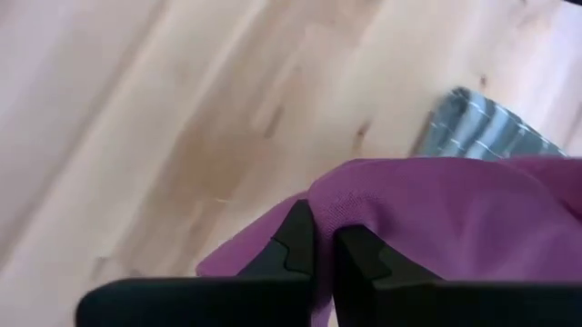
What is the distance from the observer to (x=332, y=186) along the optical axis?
95 millimetres

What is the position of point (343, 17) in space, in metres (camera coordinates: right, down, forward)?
(0.040, -0.117, 0.232)

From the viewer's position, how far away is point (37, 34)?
6.86 inches

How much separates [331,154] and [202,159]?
0.324 ft

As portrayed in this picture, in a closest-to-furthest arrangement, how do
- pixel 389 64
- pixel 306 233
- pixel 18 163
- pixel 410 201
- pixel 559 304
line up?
pixel 559 304 → pixel 306 233 → pixel 410 201 → pixel 18 163 → pixel 389 64

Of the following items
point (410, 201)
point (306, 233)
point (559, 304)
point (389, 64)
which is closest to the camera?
point (559, 304)

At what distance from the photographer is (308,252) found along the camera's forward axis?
0.068m

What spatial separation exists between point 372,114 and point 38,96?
0.231m

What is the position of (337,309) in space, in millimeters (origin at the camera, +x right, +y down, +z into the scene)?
(12, 40, 81)

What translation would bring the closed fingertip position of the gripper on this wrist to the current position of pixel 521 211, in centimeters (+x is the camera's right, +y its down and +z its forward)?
(8.0, 0.0, 0.6)

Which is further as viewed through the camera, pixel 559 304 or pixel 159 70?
pixel 159 70

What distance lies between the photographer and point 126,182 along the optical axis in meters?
0.191

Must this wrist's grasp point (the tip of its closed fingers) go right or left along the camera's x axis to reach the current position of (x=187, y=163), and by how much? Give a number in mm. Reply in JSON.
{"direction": "left", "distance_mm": 83}

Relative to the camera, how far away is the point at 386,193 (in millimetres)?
101

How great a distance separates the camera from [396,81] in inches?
9.86

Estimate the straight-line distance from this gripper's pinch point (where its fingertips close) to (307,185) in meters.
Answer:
0.120

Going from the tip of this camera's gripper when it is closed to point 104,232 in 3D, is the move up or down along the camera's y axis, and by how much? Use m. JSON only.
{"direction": "down", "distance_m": 0.025}

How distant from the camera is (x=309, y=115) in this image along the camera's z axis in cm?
22.7

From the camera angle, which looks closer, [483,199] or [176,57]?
[483,199]

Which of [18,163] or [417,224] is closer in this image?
[417,224]

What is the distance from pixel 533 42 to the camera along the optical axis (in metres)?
0.295

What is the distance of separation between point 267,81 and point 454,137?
0.165 meters

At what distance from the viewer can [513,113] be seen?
0.885ft

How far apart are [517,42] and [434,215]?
0.937ft

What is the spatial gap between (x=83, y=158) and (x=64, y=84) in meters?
0.047

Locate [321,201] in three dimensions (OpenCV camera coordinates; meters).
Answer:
(0.009, 0.011, 0.092)

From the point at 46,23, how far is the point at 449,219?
0.242 meters
